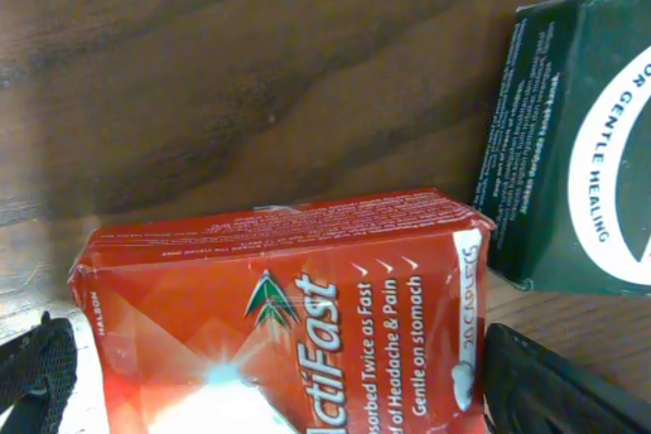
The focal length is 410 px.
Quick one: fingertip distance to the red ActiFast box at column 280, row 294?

0.9 inches

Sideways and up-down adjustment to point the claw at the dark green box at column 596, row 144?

2.6 inches right and 1.9 inches up

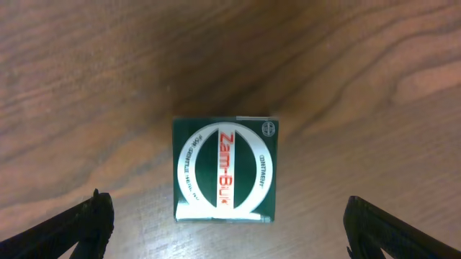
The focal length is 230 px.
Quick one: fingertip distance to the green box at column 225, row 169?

1.7 inches

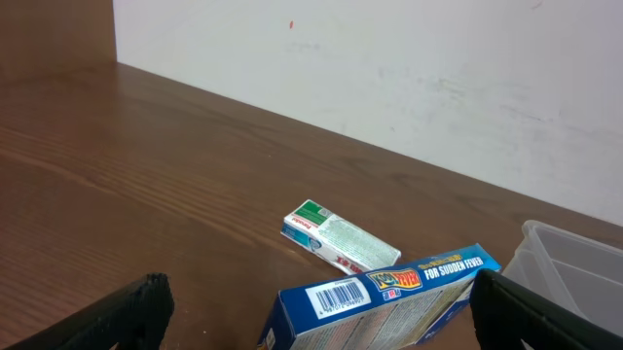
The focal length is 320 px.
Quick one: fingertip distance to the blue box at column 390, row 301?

4.1 inches

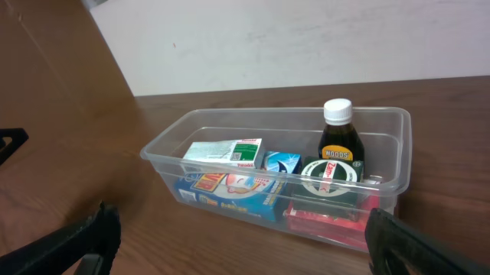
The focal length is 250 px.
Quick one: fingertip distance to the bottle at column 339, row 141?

8.7 inches

